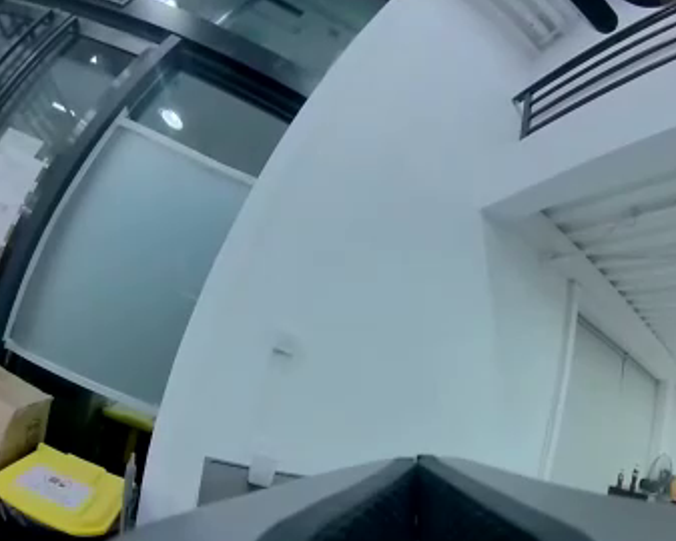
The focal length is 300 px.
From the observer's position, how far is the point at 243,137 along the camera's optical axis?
173.4 cm

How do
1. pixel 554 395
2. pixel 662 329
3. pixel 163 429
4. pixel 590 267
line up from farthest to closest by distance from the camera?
1. pixel 662 329
2. pixel 590 267
3. pixel 554 395
4. pixel 163 429

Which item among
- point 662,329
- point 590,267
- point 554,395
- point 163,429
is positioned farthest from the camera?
point 662,329

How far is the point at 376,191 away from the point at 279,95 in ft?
2.92

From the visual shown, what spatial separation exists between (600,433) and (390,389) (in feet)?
9.27

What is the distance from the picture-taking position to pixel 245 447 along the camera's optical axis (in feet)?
3.52

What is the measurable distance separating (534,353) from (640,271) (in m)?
1.34

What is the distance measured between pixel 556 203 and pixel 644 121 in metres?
0.64

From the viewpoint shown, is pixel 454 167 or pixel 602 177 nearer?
pixel 602 177

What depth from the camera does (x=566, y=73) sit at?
165.1 cm

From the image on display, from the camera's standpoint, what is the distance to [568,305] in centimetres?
197.0

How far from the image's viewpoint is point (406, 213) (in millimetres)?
1535

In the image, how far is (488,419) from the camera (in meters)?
1.47

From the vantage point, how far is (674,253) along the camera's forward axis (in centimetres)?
140.1

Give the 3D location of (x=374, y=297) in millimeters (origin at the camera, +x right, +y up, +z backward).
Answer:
(162, -123, -1384)

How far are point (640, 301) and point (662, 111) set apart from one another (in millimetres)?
2388

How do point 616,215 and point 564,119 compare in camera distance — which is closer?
point 564,119

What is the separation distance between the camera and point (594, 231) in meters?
1.69

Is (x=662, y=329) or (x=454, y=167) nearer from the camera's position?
(x=454, y=167)

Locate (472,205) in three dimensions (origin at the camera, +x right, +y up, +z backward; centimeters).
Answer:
(80.0, 41.8, -172.3)

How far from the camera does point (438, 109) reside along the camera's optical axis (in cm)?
177.2

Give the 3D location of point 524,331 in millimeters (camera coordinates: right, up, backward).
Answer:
(1217, -389, -1716)

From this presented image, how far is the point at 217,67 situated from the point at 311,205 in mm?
1143
